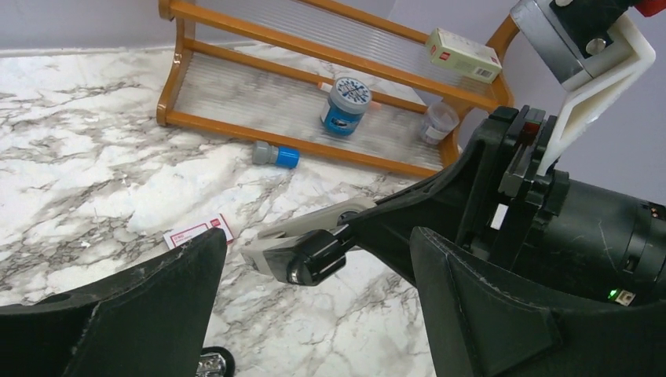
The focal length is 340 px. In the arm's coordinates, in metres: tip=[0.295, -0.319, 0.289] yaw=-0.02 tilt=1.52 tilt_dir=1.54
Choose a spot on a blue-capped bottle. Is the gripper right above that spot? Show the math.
Blue-capped bottle: pixel (350, 94)
Going straight down, the gripper lands at: (235, 359)
Error right in the picture ≈ 0.098 m
Error up in the picture ≈ 0.359 m
Picture right, in the arm's axes = (cos(yaw), sin(yaw)) = (cos(-0.02), sin(-0.02)) = (1.000, -0.020)
Picture up, in the arm's axes = (-sin(yaw), cos(yaw)) = (0.020, 1.000)
Move = error right * picture right + error up * picture up = 0.098 * (1.000, -0.020) + 0.359 * (0.020, 1.000) = (0.105, 0.357) m
New position = tip + move = (0.295, -0.319) + (0.105, 0.357) = (0.400, 0.038) m
Distance to move = sqrt(0.105^2 + 0.357^2) = 0.372 m
Lined up (within 0.02 m)? 0.372 >= 0.02, so no
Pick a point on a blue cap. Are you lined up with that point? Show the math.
Blue cap: pixel (287, 155)
Going straight down, the gripper lands at: (235, 359)
Error right in the picture ≈ 0.024 m
Error up in the picture ≈ 0.266 m
Picture right, in the arm's axes = (cos(yaw), sin(yaw)) = (cos(-0.02), sin(-0.02)) = (1.000, -0.020)
Picture up, in the arm's axes = (-sin(yaw), cos(yaw)) = (0.020, 1.000)
Move = error right * picture right + error up * picture up = 0.024 * (1.000, -0.020) + 0.266 * (0.020, 1.000) = (0.029, 0.266) m
New position = tip + move = (0.295, -0.319) + (0.029, 0.266) = (0.324, -0.053) m
Distance to move = sqrt(0.029^2 + 0.266^2) = 0.268 m
Lined up (within 0.02 m)? 0.268 >= 0.02, so no
